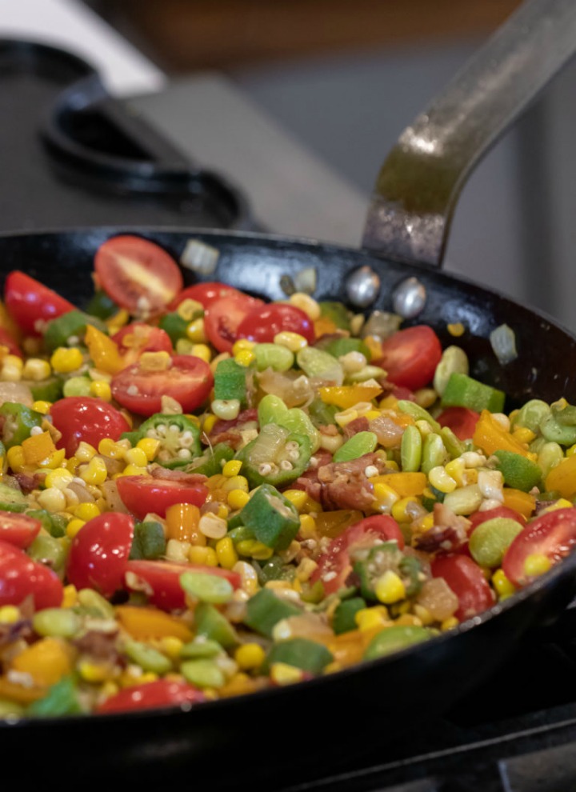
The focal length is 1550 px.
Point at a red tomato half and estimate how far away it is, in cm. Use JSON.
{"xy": [168, 580], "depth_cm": 37.6}
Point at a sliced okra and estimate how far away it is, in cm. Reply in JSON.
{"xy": [275, 457], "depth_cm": 43.9}
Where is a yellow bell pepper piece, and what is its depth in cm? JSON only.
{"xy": [152, 623], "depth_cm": 36.9}
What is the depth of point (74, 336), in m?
0.500
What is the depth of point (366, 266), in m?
0.512
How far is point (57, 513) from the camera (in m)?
0.414
